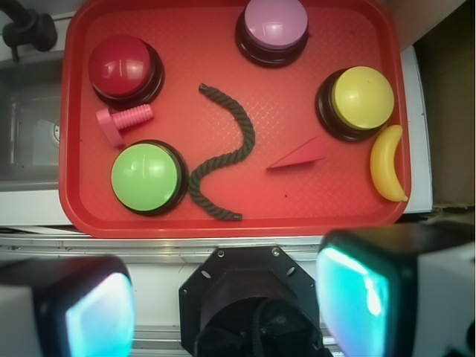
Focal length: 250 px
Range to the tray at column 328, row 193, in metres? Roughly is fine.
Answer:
The tray at column 328, row 193 is at a depth of 0.29 metres.
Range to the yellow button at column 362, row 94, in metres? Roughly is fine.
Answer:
The yellow button at column 362, row 94 is at a depth of 0.25 metres.
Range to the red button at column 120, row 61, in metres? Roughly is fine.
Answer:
The red button at column 120, row 61 is at a depth of 0.26 metres.
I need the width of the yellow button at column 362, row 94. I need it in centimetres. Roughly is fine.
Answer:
The real width of the yellow button at column 362, row 94 is roughly 7 centimetres.
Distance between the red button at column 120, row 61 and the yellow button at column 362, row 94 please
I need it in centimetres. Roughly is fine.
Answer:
The Euclidean distance from the red button at column 120, row 61 to the yellow button at column 362, row 94 measures 27 centimetres.
